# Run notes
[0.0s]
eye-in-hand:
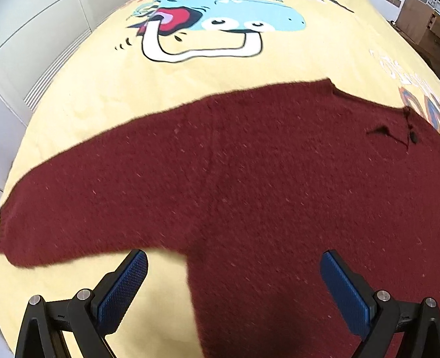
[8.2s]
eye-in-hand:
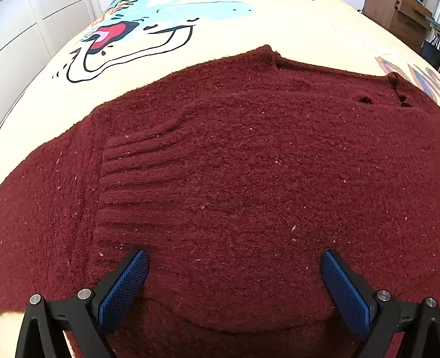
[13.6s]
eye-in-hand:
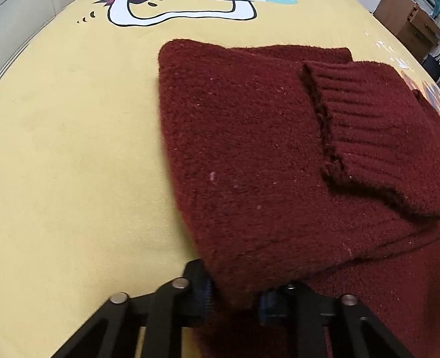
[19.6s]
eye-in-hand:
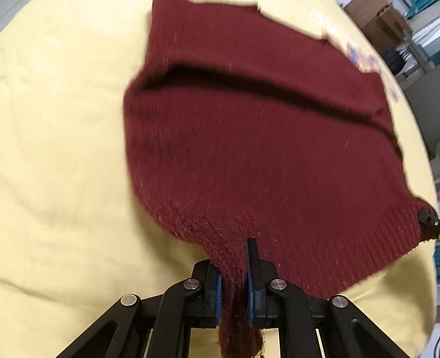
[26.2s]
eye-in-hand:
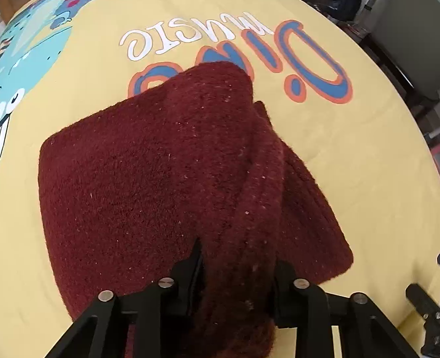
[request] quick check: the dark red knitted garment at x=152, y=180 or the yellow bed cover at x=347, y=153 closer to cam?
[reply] the dark red knitted garment
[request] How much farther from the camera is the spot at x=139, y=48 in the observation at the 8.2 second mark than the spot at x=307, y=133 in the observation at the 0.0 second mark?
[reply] 7.2 centimeters
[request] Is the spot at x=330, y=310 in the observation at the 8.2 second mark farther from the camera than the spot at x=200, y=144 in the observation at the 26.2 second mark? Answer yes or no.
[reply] no
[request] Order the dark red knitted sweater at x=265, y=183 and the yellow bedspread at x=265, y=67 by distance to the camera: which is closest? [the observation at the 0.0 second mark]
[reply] the dark red knitted sweater
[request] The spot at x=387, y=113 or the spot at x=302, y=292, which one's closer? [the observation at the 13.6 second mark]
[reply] the spot at x=302, y=292
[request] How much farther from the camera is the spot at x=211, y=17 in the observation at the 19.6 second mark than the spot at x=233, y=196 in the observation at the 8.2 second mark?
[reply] 12.5 centimeters
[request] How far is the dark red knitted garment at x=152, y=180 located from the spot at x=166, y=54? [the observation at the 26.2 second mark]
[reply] 23.2 centimeters
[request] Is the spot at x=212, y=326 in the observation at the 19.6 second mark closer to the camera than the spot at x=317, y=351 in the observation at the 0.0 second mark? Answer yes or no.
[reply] yes
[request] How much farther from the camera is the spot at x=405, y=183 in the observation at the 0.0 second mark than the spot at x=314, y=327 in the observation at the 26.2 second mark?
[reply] 13.9 centimeters
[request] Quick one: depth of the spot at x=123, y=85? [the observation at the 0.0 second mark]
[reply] 29.8 centimeters
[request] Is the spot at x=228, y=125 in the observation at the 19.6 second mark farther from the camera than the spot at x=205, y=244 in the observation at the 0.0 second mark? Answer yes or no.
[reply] yes
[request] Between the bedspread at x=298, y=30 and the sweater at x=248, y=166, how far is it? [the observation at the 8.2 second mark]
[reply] 36.3 centimeters
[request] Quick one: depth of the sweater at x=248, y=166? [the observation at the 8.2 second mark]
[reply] 13.6 centimeters
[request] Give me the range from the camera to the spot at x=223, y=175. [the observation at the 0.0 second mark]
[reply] 19.9 centimeters
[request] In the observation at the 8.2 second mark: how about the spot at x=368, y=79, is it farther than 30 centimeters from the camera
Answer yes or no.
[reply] no
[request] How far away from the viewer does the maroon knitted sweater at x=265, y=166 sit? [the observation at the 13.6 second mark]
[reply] 11.0 centimeters
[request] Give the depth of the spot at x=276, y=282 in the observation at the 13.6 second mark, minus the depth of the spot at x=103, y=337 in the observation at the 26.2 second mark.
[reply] 3.7 centimeters
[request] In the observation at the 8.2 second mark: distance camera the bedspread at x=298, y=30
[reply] 31.1 centimeters
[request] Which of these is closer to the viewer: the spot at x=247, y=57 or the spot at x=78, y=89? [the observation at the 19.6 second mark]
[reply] the spot at x=78, y=89
